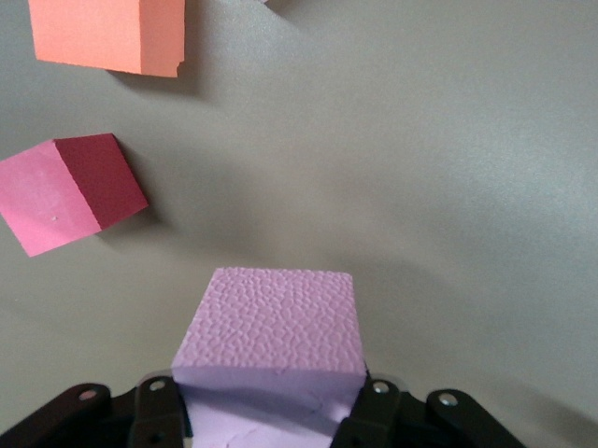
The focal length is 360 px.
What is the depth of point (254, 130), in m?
0.25
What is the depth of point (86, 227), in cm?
22.3
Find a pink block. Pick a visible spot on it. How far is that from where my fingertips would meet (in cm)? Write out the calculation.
Where the fingertips would meet: at (279, 364), depth ≈ 16.4 cm
Pink block: at (67, 189), depth ≈ 21.6 cm
Ahead = object depth - fingertip depth = 21.6 - 16.4 = 5.2 cm
Right of the fingertips ≈ -13.1 cm
Down from the fingertips ≈ -8.6 cm
Total distance = sqrt(ahead^2 + right^2 + down^2) = sqrt(5.2^2 + (-13.1)^2 + (-8.6)^2) = 16.5 cm
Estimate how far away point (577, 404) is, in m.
0.30
